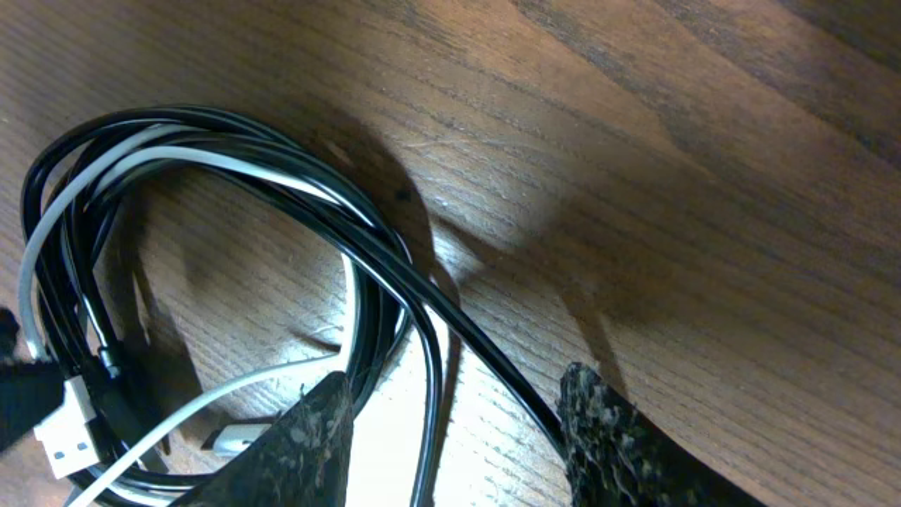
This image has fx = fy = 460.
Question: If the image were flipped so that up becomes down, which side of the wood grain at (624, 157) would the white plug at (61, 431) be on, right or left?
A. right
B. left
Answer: B

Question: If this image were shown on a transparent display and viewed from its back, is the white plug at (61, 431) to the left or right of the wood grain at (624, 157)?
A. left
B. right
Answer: B

